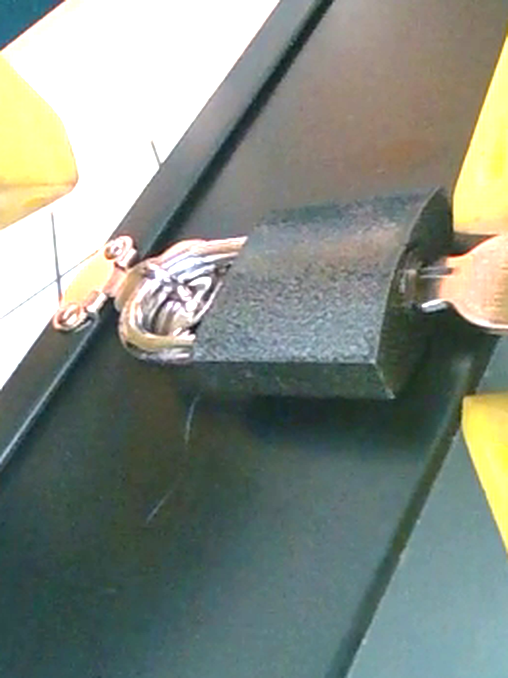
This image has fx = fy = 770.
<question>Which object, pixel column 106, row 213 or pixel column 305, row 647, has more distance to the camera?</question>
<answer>pixel column 106, row 213</answer>
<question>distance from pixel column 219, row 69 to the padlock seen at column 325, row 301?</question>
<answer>56.6 centimetres</answer>
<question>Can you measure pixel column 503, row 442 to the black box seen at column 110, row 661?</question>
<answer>5.7 centimetres</answer>
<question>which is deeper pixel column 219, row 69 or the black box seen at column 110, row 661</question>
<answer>pixel column 219, row 69</answer>
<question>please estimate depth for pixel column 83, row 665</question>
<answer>10.0 centimetres</answer>
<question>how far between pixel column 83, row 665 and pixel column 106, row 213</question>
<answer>49.3 centimetres</answer>
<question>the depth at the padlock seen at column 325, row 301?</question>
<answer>9.8 centimetres</answer>
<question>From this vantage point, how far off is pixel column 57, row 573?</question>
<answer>11.1 centimetres</answer>
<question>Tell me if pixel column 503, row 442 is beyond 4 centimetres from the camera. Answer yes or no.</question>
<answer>yes</answer>
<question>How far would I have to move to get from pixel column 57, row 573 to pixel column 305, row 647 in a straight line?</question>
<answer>4.2 centimetres</answer>
